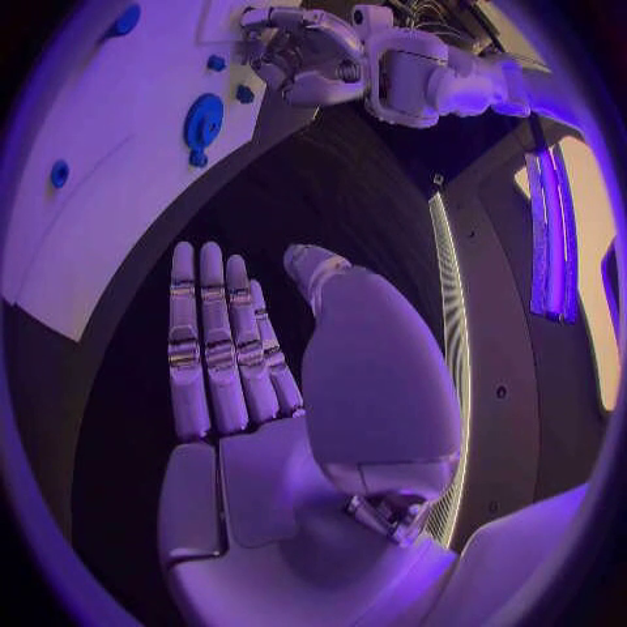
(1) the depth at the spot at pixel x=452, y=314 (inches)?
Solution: 47.5 inches.
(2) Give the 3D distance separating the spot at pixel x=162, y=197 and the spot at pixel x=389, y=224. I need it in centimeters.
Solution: approx 142.2 centimeters
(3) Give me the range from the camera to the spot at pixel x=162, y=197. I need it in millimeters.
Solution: Around 159 millimeters.
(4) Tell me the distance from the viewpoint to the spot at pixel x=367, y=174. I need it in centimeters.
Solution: Roughly 131.0 centimeters.
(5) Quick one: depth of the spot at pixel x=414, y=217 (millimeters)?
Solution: I'd estimate 1547 millimeters.
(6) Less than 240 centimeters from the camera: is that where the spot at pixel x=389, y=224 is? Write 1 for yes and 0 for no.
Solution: 1
